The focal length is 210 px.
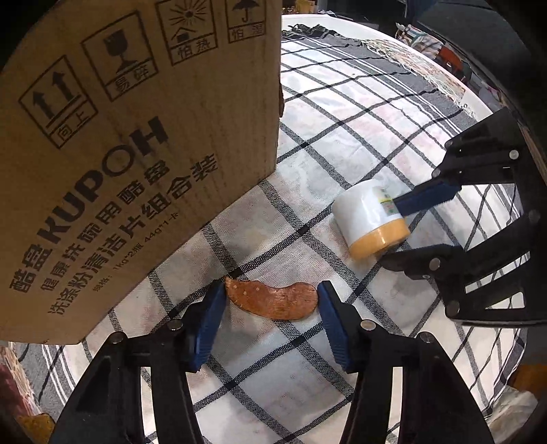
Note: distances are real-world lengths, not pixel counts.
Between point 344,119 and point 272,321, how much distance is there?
197mm

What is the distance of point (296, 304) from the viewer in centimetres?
11.4

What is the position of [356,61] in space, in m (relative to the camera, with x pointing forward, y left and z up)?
(0.250, -0.147, 0.294)

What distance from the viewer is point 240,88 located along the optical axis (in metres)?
0.07

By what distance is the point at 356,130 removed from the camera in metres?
0.18

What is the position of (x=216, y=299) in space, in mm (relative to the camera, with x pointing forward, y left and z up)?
(99, 27, -34)

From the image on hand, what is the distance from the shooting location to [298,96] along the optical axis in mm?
198

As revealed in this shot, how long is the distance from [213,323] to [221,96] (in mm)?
99

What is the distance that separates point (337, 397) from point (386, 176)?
0.584 ft

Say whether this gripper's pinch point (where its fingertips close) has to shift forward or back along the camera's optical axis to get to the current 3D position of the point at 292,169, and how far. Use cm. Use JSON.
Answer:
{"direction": "forward", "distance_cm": 3.0}

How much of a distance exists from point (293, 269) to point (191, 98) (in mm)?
111

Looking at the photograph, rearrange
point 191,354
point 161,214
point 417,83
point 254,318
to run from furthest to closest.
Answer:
1. point 417,83
2. point 254,318
3. point 161,214
4. point 191,354

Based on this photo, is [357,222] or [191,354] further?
[357,222]

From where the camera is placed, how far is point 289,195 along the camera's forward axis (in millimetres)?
152

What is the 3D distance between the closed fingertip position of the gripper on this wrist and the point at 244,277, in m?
0.02

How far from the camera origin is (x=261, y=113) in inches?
3.71

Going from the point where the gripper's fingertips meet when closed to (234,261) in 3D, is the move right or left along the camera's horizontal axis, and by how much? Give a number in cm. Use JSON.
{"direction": "left", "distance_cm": 2.4}

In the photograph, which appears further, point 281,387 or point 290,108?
point 290,108

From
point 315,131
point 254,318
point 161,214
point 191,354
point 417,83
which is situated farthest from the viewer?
point 417,83

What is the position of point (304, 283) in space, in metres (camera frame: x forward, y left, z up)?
(0.122, -0.020, -0.030)

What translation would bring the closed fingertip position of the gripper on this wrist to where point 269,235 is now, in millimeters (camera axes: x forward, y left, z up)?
(10, 0, 33)

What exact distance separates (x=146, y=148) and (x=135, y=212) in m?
0.03

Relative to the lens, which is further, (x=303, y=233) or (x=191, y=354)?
(x=303, y=233)

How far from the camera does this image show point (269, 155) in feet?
0.44

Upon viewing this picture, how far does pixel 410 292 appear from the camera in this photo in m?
0.12

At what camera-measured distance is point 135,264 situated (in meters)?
0.11

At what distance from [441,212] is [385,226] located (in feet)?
0.35
